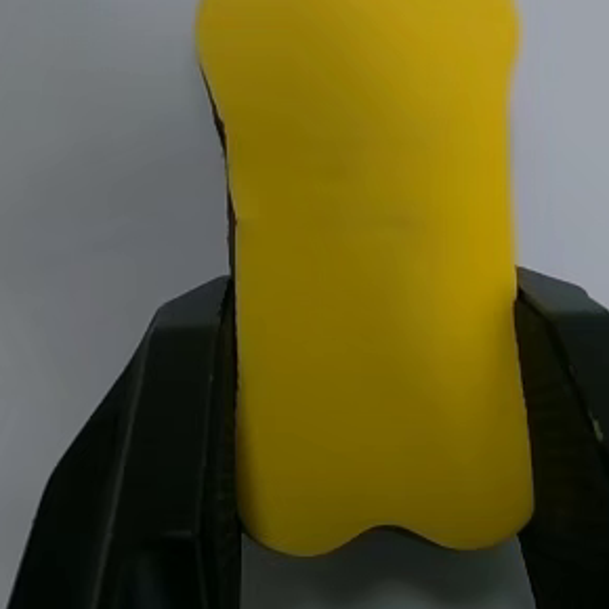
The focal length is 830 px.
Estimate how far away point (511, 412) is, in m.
0.08
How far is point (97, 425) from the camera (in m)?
0.07
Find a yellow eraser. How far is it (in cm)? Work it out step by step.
Location: (366, 253)
Endpoints: (234, 257), (515, 248)
Size in the image = √((515 - 234)² + (257 - 248)²) = 281 px
Physical size ≈ 3.1 cm
Distance = focal length × physical size / size in the image = 830 × 3.1 / 281 = 9.2 cm
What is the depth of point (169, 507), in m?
0.06
